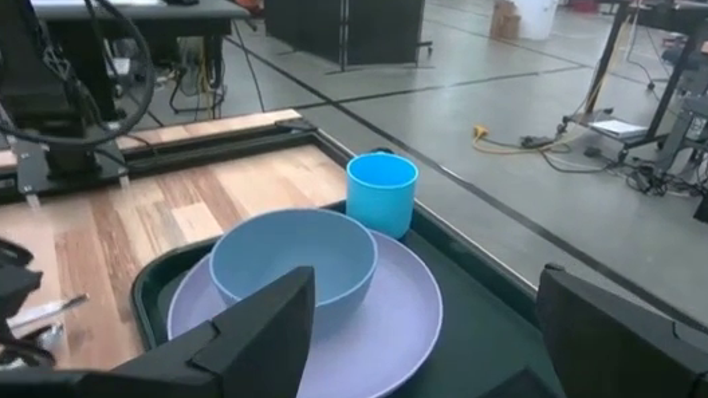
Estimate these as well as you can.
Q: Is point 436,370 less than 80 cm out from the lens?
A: Yes.
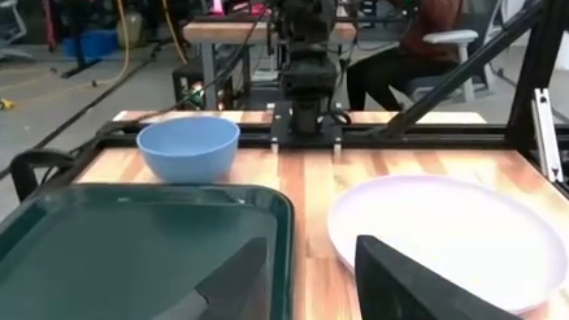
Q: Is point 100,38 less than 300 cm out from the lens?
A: No.
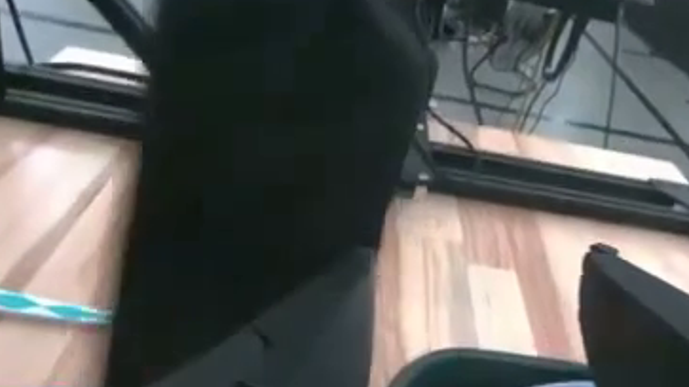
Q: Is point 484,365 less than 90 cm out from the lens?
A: Yes.
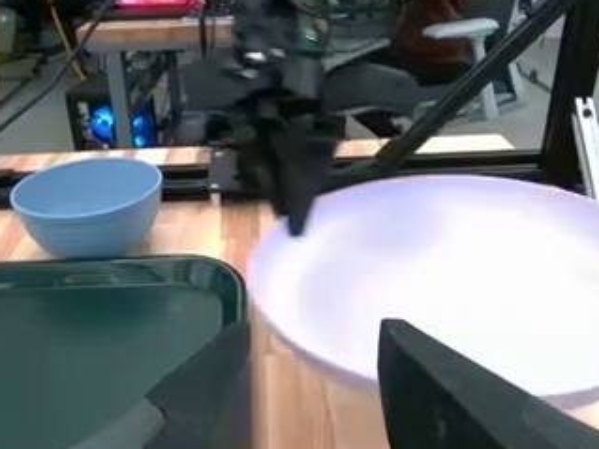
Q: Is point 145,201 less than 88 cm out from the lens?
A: Yes.
